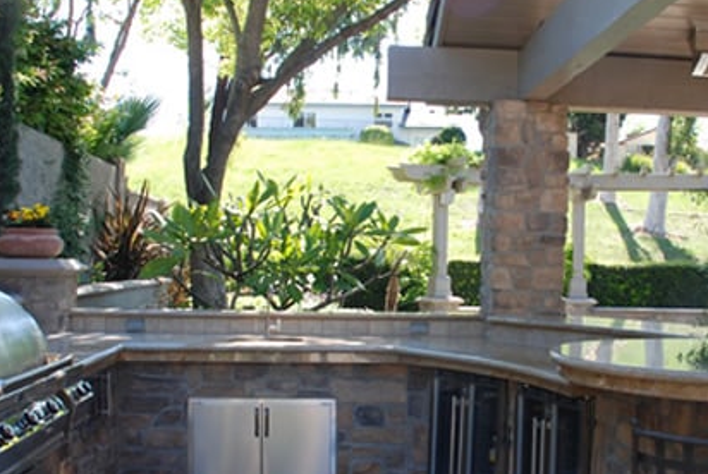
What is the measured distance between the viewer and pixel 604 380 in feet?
10.0

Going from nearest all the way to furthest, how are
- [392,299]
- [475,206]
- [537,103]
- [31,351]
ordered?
1. [31,351]
2. [537,103]
3. [392,299]
4. [475,206]

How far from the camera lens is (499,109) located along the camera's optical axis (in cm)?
591

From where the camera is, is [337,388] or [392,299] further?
[392,299]

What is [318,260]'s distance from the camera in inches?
281

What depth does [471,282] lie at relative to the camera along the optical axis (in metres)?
15.0

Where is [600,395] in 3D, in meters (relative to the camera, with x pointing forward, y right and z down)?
(3.69, 1.07, 0.69)

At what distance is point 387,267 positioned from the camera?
11.3 meters

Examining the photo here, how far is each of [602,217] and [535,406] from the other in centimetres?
2125

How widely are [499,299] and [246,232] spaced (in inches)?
101

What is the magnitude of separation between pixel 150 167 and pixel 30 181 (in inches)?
862

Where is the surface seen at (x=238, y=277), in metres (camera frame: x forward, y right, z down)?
(7.37, -0.95, 0.34)

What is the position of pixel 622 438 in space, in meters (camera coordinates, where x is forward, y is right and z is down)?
(3.45, 1.10, 0.82)

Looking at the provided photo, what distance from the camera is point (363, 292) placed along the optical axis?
13013 mm

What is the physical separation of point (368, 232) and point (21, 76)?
13.0 feet

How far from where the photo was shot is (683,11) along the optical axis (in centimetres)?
494

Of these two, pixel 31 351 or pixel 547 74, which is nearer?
pixel 31 351

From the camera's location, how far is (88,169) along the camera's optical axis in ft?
33.5

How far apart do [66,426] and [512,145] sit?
3.38m

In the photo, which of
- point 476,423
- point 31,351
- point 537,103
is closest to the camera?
point 31,351

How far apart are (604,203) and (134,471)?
73.6ft

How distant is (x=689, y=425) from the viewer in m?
3.15

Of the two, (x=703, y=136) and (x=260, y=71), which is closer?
(x=260, y=71)
